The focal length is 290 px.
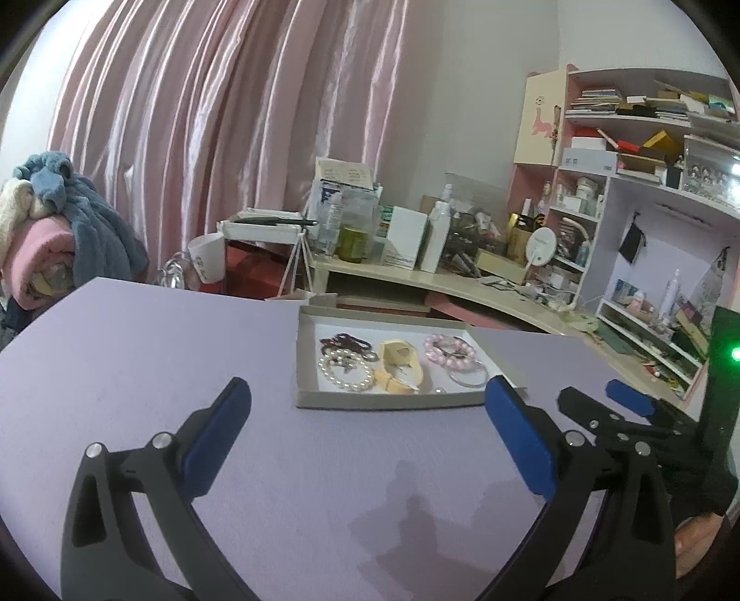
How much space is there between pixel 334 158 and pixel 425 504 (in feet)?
3.652

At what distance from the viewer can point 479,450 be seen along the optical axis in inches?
9.79

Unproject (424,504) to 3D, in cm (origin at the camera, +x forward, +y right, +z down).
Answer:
(18.5, 4.5, 16.5)

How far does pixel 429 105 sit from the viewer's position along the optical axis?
98.9 cm

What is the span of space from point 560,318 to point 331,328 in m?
0.809

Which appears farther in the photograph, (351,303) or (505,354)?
(351,303)

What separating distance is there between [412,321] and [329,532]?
0.357m

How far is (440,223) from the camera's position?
0.873 metres

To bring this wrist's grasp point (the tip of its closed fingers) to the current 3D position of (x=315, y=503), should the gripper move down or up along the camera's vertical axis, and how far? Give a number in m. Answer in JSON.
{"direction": "down", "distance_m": 0.116}

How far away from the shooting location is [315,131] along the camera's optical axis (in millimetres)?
949

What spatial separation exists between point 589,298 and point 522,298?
0.307 metres

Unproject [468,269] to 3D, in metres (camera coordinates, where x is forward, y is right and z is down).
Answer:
(1.015, 0.372, -0.122)

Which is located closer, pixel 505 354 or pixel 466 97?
pixel 505 354

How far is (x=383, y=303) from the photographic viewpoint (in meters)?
0.854

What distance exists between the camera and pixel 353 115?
3.101 ft

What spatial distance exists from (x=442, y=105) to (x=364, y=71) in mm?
375

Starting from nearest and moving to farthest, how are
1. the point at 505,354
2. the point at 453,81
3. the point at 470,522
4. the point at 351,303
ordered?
1. the point at 470,522
2. the point at 505,354
3. the point at 351,303
4. the point at 453,81

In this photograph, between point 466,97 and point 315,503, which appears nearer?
point 315,503

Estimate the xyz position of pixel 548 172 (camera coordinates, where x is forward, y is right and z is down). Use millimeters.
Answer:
(1009, 819, -593)

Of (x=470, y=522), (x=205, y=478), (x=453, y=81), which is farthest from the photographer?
(x=453, y=81)

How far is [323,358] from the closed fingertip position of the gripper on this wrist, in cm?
22.0

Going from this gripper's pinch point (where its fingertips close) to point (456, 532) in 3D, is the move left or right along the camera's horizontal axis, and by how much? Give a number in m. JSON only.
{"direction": "right", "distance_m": 0.069}

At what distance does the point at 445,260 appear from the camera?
108.0 cm

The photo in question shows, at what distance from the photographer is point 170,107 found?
2.223 ft

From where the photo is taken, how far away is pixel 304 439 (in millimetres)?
229

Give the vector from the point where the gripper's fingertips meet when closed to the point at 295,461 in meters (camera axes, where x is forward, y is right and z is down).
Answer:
(0.074, -0.061, 0.098)

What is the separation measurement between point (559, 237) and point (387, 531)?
1.226 m
